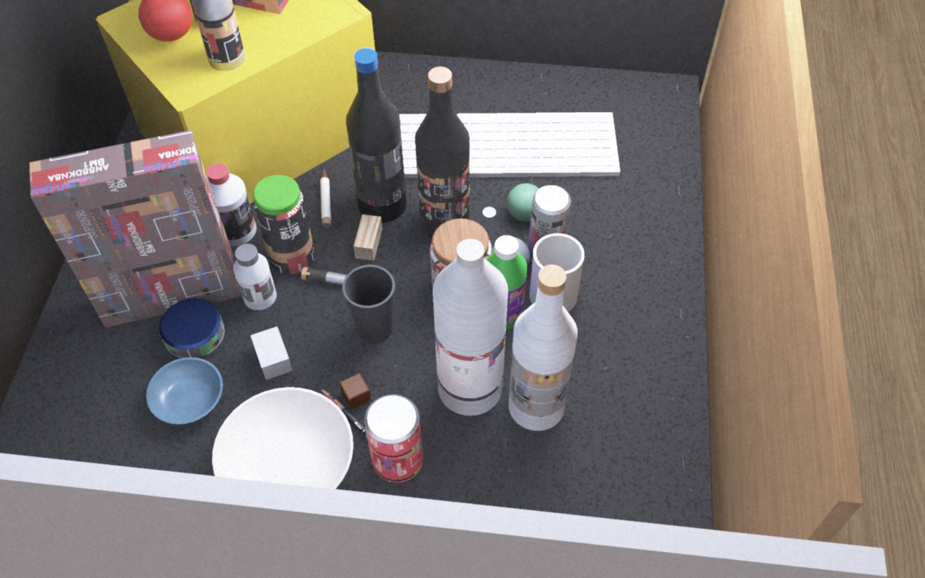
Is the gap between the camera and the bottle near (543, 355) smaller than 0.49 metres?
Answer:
No
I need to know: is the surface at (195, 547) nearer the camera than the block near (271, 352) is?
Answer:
Yes
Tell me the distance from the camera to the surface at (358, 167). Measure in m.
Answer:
It's roughly 1.40 metres from the lens.
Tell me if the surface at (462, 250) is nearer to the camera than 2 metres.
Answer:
Yes
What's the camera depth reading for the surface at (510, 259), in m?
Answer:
That's 1.27 metres.
